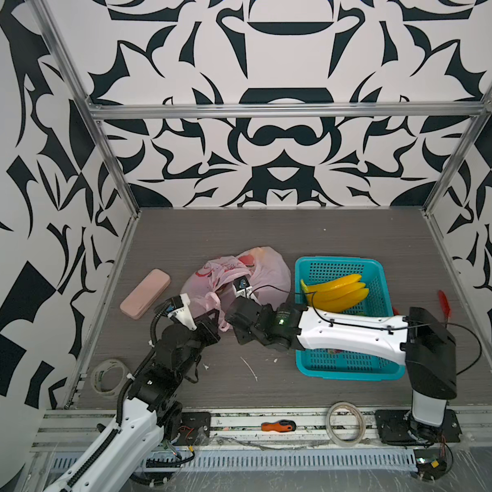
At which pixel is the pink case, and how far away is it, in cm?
(137, 302), 94.4 cm
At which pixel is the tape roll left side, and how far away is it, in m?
(102, 365), 0.814 m
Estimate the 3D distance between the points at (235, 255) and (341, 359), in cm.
44.0
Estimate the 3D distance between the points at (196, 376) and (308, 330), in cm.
35.2
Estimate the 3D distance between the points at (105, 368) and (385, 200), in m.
1.135
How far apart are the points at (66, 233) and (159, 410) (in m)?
0.575
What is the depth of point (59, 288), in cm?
84.4
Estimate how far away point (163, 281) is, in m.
1.000
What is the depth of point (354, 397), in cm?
80.1
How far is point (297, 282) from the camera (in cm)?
90.5
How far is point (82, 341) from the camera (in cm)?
94.3
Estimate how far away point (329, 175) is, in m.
1.180
